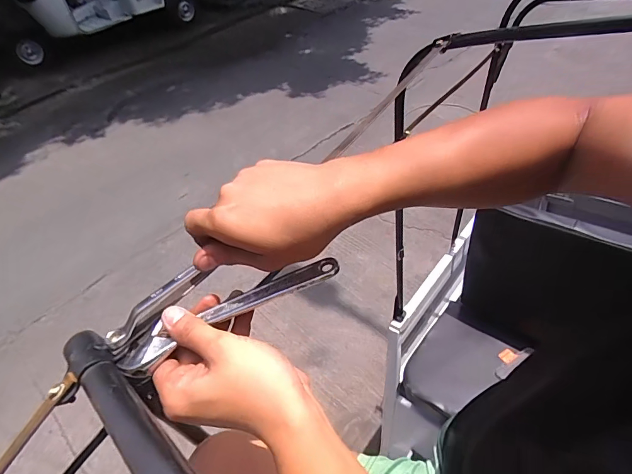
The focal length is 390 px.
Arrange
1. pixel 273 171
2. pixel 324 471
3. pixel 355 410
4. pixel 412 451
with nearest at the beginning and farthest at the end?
pixel 324 471 < pixel 273 171 < pixel 412 451 < pixel 355 410

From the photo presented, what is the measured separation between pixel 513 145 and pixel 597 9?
1.03 meters

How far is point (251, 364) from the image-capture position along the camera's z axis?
29.6 cm

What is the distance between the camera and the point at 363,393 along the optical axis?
2.11 meters

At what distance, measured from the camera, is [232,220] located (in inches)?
11.83

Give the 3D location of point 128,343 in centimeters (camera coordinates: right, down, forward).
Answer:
(-15.3, 8.7, 33.4)

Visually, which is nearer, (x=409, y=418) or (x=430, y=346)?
(x=430, y=346)

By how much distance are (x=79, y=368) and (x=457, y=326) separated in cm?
118.9

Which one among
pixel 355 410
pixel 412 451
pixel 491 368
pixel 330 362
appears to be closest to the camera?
pixel 491 368

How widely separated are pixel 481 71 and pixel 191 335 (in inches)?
41.87

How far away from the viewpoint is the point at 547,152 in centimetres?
31.0

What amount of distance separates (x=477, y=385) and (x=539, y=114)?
3.396 feet

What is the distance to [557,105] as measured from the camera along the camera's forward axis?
323mm

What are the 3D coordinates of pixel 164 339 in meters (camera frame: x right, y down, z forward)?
(-0.124, 0.084, 0.332)

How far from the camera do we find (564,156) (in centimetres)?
31.9

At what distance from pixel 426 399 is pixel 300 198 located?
3.449 feet

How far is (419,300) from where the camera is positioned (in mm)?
1267

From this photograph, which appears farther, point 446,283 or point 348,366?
point 348,366

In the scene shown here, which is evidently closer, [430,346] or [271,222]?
[271,222]

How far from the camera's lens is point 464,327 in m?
1.29

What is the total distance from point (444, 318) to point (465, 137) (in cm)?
111.7

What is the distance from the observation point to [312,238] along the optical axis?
302 millimetres

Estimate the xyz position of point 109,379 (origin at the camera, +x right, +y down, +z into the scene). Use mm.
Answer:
(-153, 106, 305)
